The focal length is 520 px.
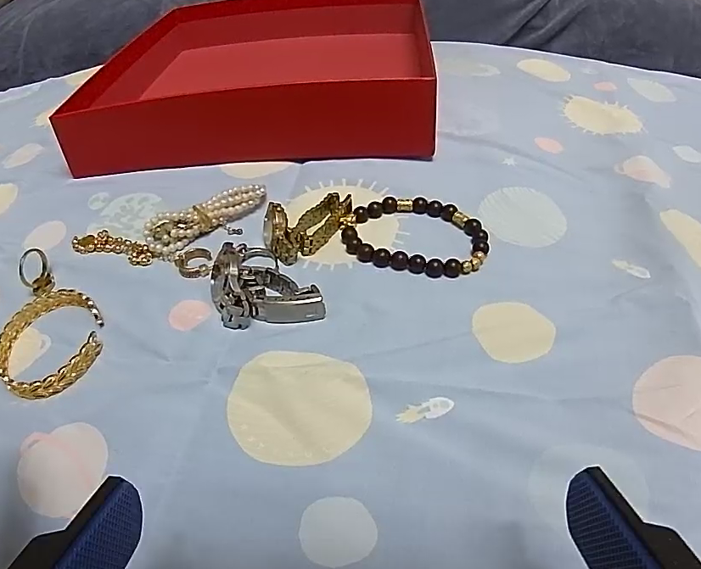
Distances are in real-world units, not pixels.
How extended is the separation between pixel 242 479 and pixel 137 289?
114mm

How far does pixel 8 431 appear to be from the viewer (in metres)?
0.177

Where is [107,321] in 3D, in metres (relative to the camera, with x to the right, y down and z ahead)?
(-0.110, 0.016, 0.219)

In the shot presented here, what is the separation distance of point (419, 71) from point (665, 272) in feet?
0.816

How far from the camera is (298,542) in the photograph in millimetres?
147

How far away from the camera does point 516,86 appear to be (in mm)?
376

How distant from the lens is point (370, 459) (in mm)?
168

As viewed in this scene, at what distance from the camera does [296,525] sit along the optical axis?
15.1 cm

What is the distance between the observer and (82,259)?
0.826ft

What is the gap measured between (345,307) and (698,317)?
0.162 meters

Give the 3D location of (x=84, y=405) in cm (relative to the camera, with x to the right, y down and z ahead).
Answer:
(-10.7, 4.7, 18.6)

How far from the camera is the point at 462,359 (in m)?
0.196

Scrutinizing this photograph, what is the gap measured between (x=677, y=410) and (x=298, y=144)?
0.236m

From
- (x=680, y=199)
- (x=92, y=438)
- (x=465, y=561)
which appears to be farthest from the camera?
(x=680, y=199)

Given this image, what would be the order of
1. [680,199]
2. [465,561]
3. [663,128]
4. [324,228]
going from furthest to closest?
[663,128] → [680,199] → [324,228] → [465,561]

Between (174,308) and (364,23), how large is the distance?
14.00 inches

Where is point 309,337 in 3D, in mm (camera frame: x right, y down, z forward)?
(-16, 21, 207)

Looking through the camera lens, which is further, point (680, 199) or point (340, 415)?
point (680, 199)

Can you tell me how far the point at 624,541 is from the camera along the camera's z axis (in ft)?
0.256

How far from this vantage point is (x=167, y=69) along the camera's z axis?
44.0 centimetres

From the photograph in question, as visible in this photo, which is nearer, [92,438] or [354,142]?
[92,438]

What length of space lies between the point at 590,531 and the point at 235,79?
0.407 metres

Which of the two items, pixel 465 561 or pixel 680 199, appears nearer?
pixel 465 561
